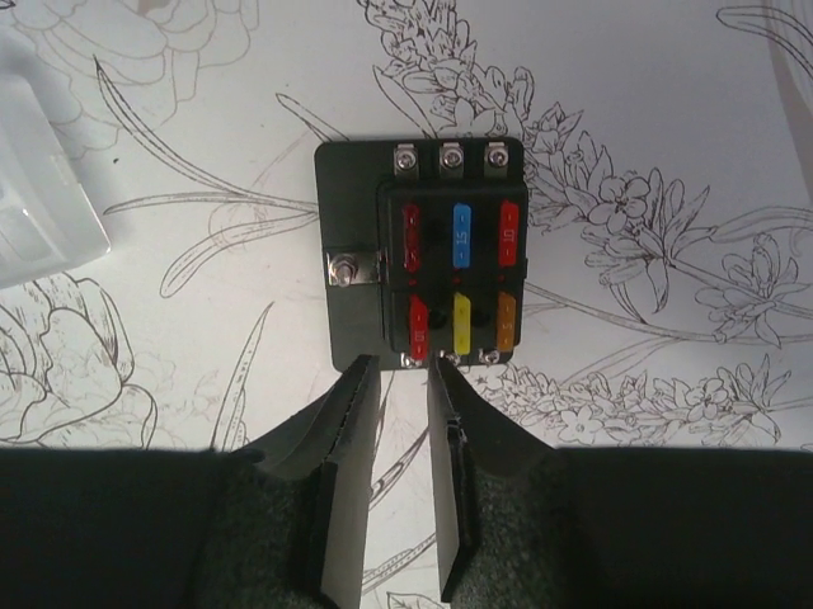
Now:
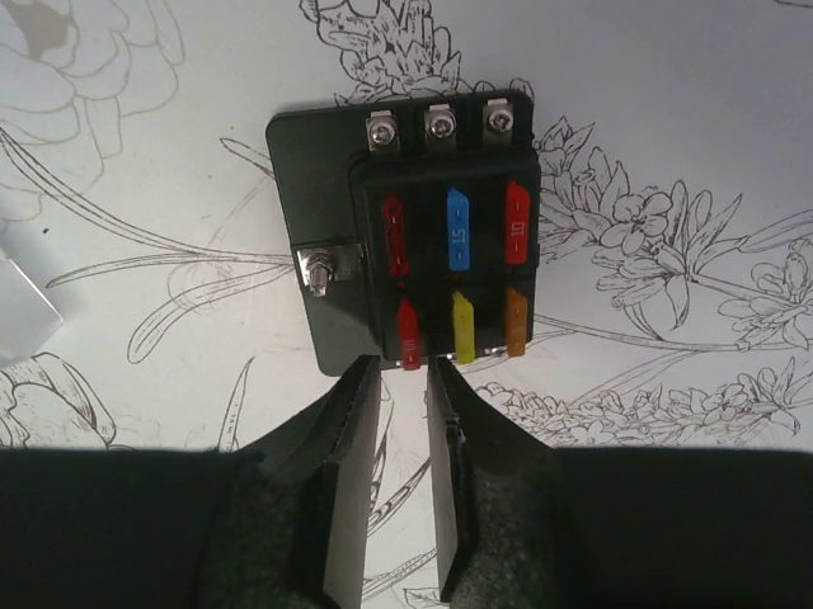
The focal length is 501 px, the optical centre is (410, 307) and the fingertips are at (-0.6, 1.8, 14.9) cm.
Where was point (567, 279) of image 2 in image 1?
[559, 252]
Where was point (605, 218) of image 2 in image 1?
[592, 197]
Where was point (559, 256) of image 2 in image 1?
[552, 229]
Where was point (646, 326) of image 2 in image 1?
[630, 306]
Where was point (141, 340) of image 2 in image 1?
[175, 275]
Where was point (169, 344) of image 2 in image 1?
[200, 281]
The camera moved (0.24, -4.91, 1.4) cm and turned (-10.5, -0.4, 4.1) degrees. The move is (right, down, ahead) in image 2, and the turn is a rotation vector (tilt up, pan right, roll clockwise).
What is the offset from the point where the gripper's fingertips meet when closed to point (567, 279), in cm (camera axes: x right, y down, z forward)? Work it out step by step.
Match in image 1: (559, 252)
Lens distortion: small
Corrected for the turn = (559, 252) rotated by (10.5, 0.4, -4.1) degrees = (561, 145)
Disparity in y = 145 − 279 = -134 px
Pixels from centre = 145 − 307 = -162 px
Depth = (focal length × move down − pixels from centre × move ahead) ÷ disparity = (501 × (-4.91) − (-162) × 1.4) ÷ (-134) = (-2459.91 − (-226.8)) ÷ (-134) = -2233.11 ÷ (-134) = 16.7 cm
Right of the camera = (x − centre x) × depth ÷ focal length = (567 − 410) × 16.7 ÷ 501 = 5.2 cm
Down from the camera = (y − centre y) × depth ÷ focal length = (279 − 307) × 16.7 ÷ 501 = -0.9 cm
From the fingertips = (right, down, depth) − fingertips = (5.2, -0.9, 16.7) − (-0.6, 1.8, 14.9) = (5.8, -2.7, 1.8) cm
Is that point where the fingertips would close? no
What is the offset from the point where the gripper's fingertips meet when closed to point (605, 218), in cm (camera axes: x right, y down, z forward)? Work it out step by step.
Match in image 1: (592, 197)
Lens distortion: small
Corrected for the turn = (592, 197) rotated by (10.5, 0.4, -4.1) degrees = (595, 81)
Disparity in y = 81 − 218 = -137 px
Pixels from centre = 81 − 307 = -226 px
Depth = (focal length × move down − pixels from centre × move ahead) ÷ disparity = (501 × (-4.91) − (-226) × 1.4) ÷ (-137) = (-2459.91 − (-316.4)) ÷ (-137) = -2143.51 ÷ (-137) = 15.6 cm
Right of the camera = (x − centre x) × depth ÷ focal length = (605 − 410) × 15.6 ÷ 501 = 6.1 cm
Down from the camera = (y − centre y) × depth ÷ focal length = (218 − 307) × 15.6 ÷ 501 = -2.8 cm
From the fingertips = (right, down, depth) − fingertips = (6.1, -2.8, 15.6) − (-0.6, 1.8, 14.9) = (6.7, -4.6, 0.7) cm
Is that point where the fingertips would close? no
